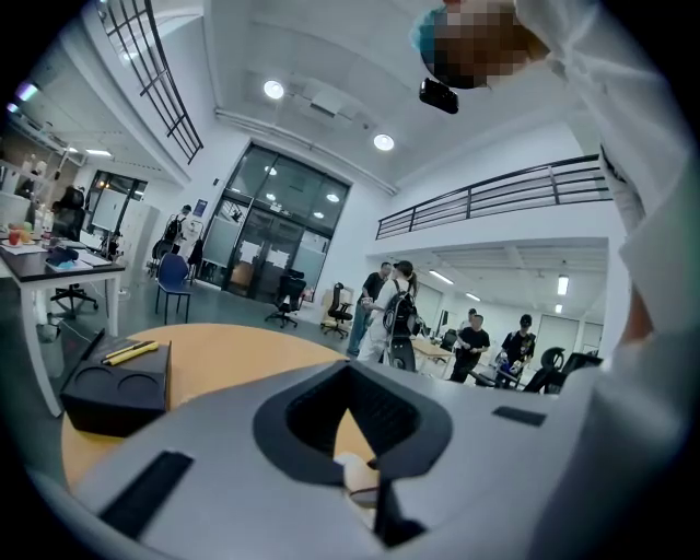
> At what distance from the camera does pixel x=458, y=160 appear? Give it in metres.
3.0 metres
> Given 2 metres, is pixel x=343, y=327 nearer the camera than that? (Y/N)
N
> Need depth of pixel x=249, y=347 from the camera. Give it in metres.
0.6 metres
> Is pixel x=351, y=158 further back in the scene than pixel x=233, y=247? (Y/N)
Y
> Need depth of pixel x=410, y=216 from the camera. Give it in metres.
3.9 metres
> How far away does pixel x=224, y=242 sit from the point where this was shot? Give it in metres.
3.6 metres
